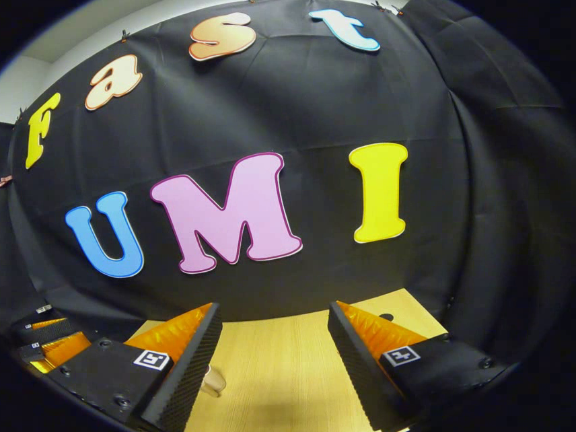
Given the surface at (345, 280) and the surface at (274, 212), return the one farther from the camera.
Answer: I think the surface at (345, 280).
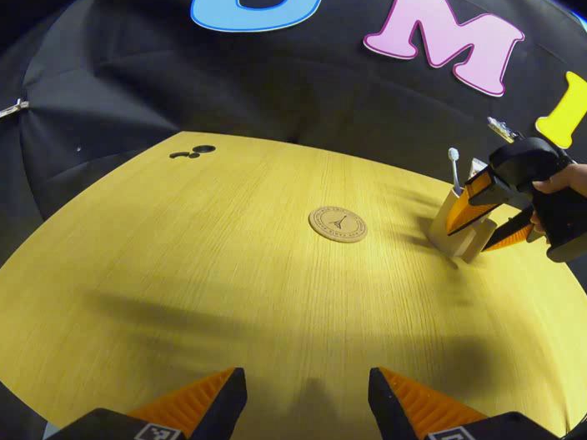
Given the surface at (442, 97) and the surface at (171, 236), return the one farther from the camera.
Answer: I think the surface at (442, 97).
